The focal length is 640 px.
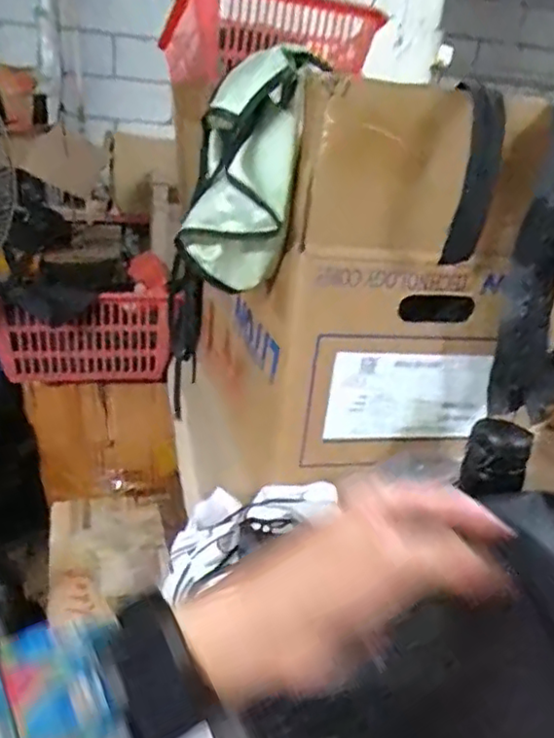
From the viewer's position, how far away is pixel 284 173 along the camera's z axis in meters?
0.595

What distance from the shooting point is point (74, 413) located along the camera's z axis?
1.248 metres

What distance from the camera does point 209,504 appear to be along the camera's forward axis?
704 mm

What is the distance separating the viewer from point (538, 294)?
627 mm

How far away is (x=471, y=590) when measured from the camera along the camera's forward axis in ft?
0.858

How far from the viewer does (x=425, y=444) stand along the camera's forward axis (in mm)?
712

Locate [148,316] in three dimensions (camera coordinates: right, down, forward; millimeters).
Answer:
(-217, -89, 1085)

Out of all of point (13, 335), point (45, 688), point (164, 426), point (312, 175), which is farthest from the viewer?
point (164, 426)

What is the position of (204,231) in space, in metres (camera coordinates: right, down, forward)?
(-0.067, -0.127, 0.596)

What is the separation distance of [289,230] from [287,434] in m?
0.222

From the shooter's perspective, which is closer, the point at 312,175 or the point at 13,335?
the point at 312,175

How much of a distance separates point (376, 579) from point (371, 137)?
1.394 ft

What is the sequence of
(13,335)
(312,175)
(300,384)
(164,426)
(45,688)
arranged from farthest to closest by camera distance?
(164,426)
(13,335)
(300,384)
(312,175)
(45,688)

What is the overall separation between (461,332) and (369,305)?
113mm

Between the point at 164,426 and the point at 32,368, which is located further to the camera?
the point at 164,426

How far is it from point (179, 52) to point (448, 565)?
3.899 ft

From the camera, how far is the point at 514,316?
0.629 m

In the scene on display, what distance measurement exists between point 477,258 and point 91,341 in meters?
0.690

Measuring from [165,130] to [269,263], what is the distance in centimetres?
215.7

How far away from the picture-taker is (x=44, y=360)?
109.5 cm

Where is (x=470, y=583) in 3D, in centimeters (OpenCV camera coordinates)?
(8.0, 8.9, 26.3)

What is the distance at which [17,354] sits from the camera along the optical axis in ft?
3.574

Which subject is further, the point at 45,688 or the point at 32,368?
the point at 32,368
